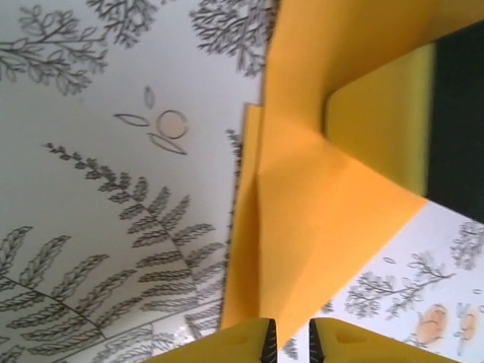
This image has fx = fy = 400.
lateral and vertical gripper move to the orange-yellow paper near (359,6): 0.021 m right, 0.070 m up
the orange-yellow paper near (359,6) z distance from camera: 0.123 m
